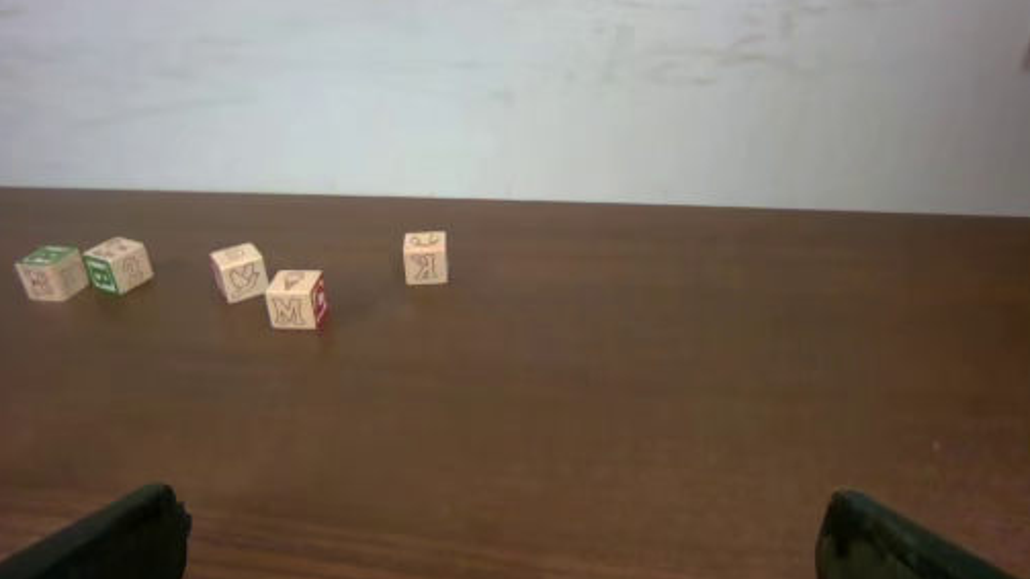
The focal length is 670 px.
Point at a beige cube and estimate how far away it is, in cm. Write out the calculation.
Position in the image: (50, 269)
Edges: (41, 247), (65, 300)
Span in pixels = √((65 - 41)² + (300 - 247)²) = 58 px
Physical span ≈ 4.2 cm
Distance from the camera = focal length · physical span / span in pixels = 670 · 4.2 / 58 = 48.5 cm
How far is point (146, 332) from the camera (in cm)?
44.6
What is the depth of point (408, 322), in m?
0.451
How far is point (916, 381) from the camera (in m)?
0.388
